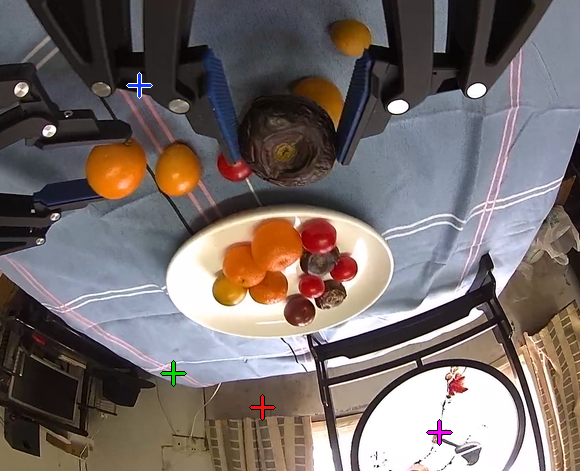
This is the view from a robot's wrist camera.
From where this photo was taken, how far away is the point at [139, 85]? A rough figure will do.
around 7cm
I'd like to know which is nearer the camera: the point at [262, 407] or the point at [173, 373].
the point at [173, 373]
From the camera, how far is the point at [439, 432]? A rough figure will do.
around 30cm
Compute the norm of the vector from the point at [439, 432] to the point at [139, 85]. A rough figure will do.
around 52cm
